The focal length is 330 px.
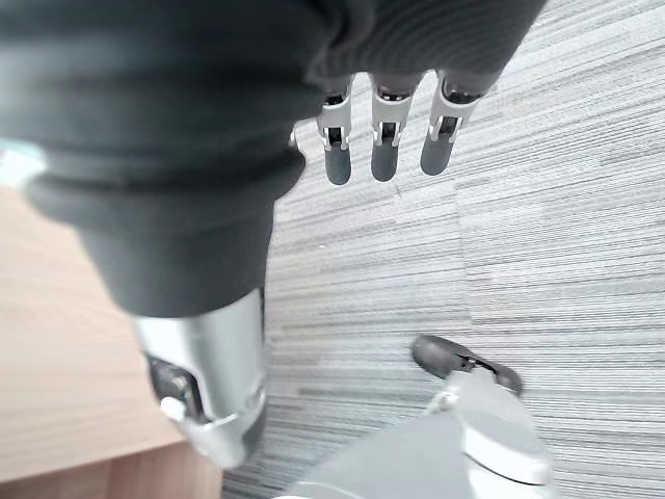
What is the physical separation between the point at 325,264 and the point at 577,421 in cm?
50.3

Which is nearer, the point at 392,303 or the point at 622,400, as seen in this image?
the point at 622,400

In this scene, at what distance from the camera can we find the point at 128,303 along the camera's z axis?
6.5 centimetres

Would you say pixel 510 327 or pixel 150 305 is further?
pixel 510 327

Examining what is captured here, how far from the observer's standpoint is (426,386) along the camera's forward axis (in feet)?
1.907

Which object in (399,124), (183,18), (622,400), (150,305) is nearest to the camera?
(183,18)

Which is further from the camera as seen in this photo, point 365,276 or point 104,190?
point 365,276

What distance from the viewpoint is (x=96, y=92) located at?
0.140ft

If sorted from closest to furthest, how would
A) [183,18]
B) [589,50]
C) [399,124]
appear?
[183,18], [399,124], [589,50]

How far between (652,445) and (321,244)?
0.625 meters

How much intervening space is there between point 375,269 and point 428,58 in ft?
2.014

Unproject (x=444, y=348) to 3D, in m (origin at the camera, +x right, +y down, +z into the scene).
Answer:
(0.212, 0.139, 0.547)

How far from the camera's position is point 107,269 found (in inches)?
2.40

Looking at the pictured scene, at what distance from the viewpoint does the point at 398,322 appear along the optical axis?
62.9cm

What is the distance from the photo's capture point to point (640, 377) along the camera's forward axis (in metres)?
0.447

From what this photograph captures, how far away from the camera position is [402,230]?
66.5 centimetres

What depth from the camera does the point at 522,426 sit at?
0.999ft

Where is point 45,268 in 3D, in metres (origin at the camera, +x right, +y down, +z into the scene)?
(-0.384, 0.005, 0.464)

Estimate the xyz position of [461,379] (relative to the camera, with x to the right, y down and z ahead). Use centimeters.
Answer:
(18.7, 14.8, 42.5)

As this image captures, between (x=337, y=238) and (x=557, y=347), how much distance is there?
1.457ft

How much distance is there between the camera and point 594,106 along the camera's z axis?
1.722 ft

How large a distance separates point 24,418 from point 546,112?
0.916m

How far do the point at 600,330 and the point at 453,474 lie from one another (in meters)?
0.417
